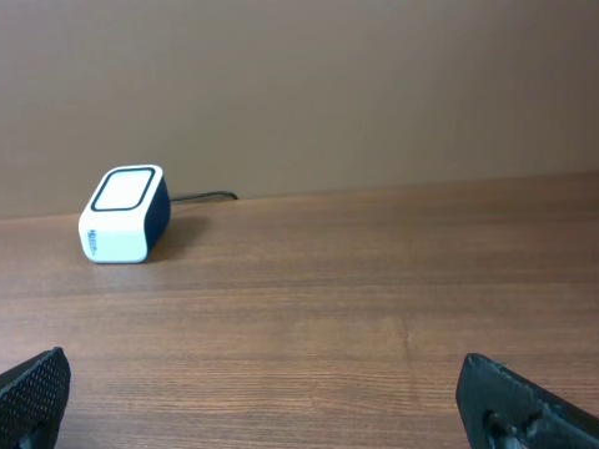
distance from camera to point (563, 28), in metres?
0.517 metres
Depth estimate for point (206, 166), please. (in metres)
0.603 metres
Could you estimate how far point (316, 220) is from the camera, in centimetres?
53.8 centimetres
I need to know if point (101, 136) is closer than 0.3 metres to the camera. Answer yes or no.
no
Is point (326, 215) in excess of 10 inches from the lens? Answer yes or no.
yes
